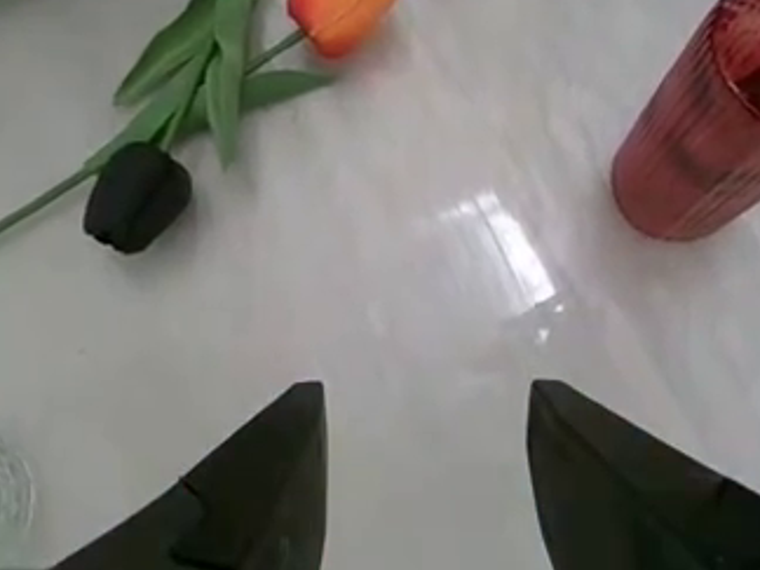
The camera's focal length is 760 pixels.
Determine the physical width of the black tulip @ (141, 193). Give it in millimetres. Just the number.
32

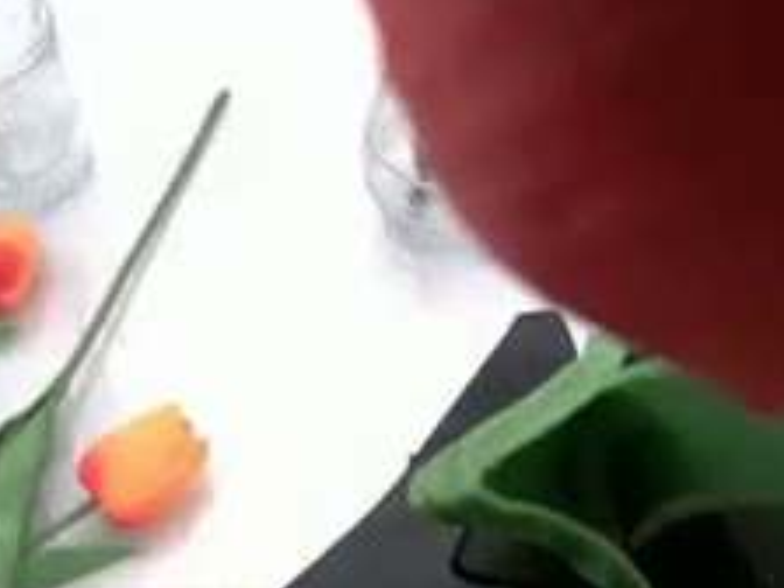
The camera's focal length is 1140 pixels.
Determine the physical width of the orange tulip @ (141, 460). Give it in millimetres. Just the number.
41

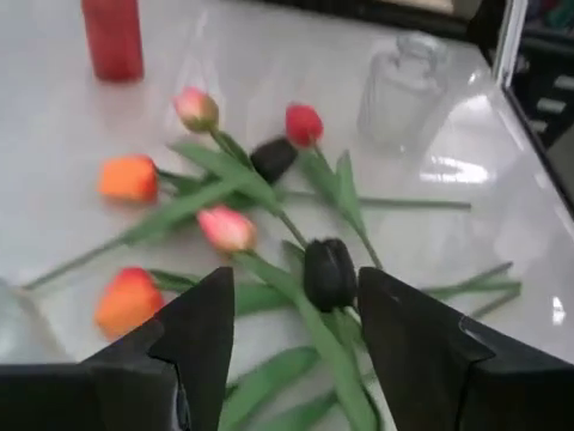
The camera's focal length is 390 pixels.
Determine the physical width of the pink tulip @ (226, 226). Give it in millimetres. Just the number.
34

